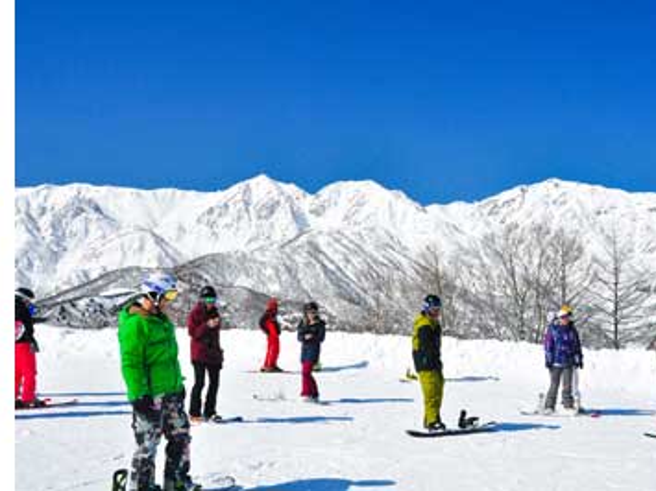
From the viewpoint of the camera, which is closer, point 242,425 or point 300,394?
point 242,425

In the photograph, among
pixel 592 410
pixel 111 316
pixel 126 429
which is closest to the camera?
pixel 126 429

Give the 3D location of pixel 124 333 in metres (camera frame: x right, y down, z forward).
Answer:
(-1.53, 0.66, 6.87)

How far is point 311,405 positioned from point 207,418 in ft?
9.07

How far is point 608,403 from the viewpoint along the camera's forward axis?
15441 mm

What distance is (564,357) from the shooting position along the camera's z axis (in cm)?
1306

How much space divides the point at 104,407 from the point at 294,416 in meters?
3.06

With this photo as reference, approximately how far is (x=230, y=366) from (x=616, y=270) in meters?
37.2

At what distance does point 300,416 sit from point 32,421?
355 cm

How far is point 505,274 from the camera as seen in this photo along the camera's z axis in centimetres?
5610

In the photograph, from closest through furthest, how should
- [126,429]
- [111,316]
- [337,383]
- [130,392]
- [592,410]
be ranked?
[130,392] → [126,429] → [592,410] → [337,383] → [111,316]

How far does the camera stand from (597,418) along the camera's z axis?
12972 millimetres

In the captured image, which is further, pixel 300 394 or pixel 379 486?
pixel 300 394

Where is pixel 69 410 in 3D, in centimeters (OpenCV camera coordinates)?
(-371, 238, 1317)

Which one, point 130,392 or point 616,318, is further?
point 616,318

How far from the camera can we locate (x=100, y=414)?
1287 centimetres

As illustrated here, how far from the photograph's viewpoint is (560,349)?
1308cm

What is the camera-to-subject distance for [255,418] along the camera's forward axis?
12533mm

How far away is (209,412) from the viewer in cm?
1189

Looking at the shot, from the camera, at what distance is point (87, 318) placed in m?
53.4

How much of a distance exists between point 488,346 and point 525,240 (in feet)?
127

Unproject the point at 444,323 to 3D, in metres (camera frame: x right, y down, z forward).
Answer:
(6.70, 4.52, 51.34)

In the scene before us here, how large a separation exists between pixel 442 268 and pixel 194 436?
4763cm
